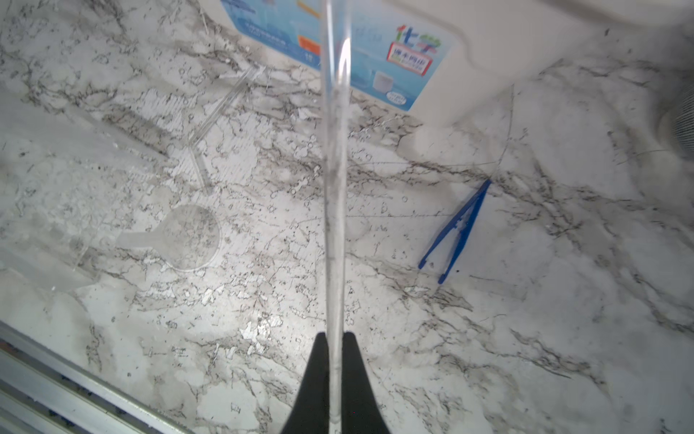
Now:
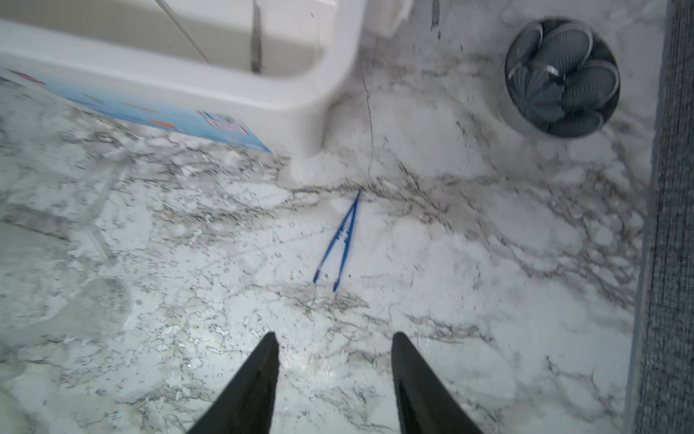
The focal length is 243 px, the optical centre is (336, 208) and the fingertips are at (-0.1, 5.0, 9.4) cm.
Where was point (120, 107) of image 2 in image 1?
[286, 12]
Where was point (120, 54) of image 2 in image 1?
out of view
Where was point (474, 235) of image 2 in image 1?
[604, 262]
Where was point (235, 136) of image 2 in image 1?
[396, 77]
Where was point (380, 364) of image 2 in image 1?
[472, 376]
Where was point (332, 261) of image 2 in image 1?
[441, 250]
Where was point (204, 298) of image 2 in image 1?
[297, 254]
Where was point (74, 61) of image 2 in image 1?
out of view
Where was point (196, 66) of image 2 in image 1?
out of view
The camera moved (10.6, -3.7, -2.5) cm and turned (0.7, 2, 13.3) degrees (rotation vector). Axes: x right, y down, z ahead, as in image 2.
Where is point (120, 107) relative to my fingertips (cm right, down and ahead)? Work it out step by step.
Match in image 1: (286, 12)
Lens distortion: small
Corrected for the turn = (286, 12) rotated by (-0.7, -2, -13.3) degrees = (234, 32)
Shift in x = 234 - 120 = 114 px
Pixels from centre = 234 - 336 = -102 px
Depth = (focal length * move right - pixels from centre * move ahead) / shift = (243 * 10.6 - (-102) * (-2.5)) / 114 = (2575.8 - 255) / 114 = 2320.8 / 114 = 20.4 cm
Right of the camera ~ -18.2 cm
Down from the camera ~ -8.0 cm
Offset = (right, down, depth) - fingertips = (-18.2, -8.0, 20.4) - (-0.1, 5.0, 9.4) = (-18.1, -13.0, 11.0) cm
If I closed now, would that point be between the fingertips? no
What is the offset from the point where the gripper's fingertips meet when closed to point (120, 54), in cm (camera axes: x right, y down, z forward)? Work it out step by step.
Match in image 1: out of view, so can't triangulate
Depth by eye ~ 10.5 cm
Right of the camera ~ -9.4 cm
Down from the camera ~ -6.3 cm
Offset = (right, down, depth) - fingertips = (-9.4, -6.3, 10.5) - (-0.1, 5.0, 9.4) = (-9.3, -11.3, 1.1) cm
If I closed now, would that point be between the fingertips? no
